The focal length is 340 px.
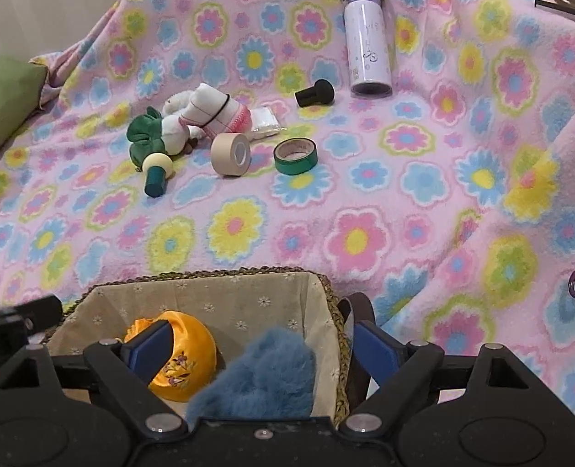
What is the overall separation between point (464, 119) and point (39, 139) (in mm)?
688

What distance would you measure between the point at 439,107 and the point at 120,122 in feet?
1.665

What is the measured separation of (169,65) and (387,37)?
358mm

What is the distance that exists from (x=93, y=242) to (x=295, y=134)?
10.92 inches

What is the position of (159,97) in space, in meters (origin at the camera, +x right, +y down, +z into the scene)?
(-0.215, -0.235, 0.522)

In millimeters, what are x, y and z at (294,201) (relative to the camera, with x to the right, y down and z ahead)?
(6, -31, 323)

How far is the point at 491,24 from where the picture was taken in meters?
0.261

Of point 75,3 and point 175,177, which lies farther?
point 75,3

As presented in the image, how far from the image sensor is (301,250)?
0.292m

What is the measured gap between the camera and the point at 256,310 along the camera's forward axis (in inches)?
11.33

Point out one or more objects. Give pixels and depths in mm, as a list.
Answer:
- woven basket (207, 277): 289 mm
- orange satin pouch (184, 366): 254 mm

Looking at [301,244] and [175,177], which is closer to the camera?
[301,244]

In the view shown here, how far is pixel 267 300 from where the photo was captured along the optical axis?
284 mm

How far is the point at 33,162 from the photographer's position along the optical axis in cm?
47.5

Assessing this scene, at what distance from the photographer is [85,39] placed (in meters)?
0.504

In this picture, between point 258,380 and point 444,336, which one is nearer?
point 258,380

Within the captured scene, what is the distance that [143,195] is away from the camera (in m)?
0.388

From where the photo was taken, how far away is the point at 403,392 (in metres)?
0.066
